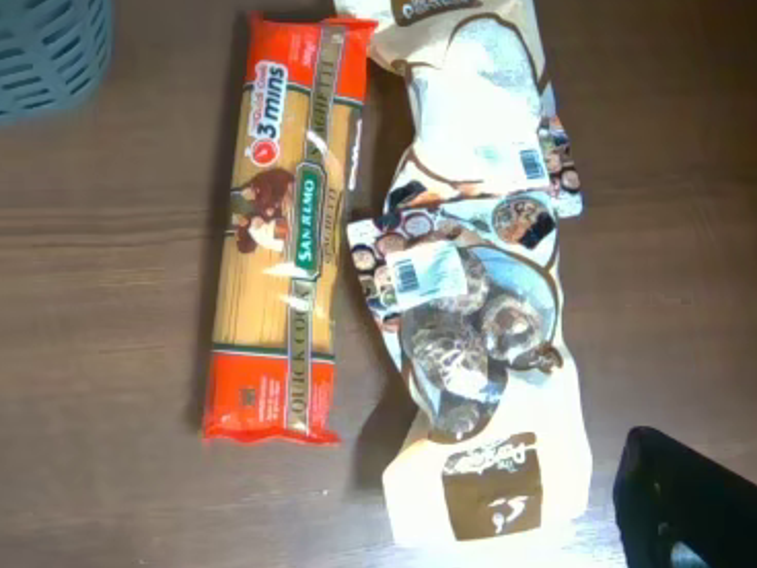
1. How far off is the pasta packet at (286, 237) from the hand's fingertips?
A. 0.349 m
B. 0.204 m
A. 0.349 m
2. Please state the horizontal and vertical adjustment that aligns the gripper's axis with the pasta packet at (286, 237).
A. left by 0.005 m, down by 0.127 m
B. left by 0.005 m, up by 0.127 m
A. left by 0.005 m, down by 0.127 m
